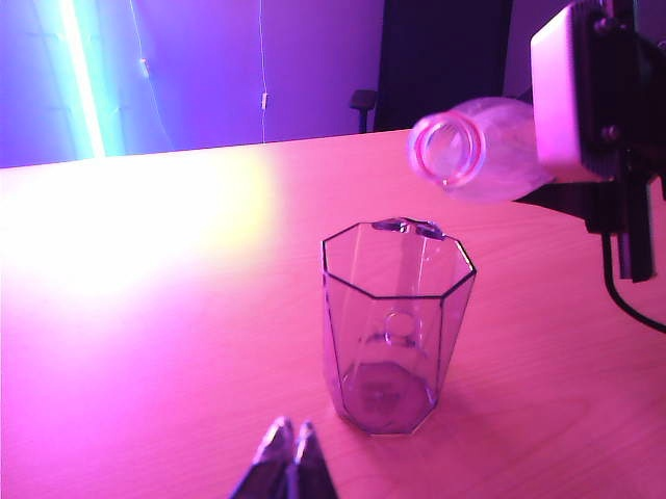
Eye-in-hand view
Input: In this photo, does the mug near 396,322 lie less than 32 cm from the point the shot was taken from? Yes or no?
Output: Yes
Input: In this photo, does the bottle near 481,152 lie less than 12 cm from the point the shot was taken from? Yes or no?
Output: No
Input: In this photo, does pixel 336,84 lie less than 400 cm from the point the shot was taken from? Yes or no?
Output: Yes
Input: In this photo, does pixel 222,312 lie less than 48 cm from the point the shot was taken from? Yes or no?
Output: Yes
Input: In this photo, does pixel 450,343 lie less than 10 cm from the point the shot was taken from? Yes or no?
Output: No
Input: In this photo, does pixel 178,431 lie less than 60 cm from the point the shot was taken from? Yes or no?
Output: Yes
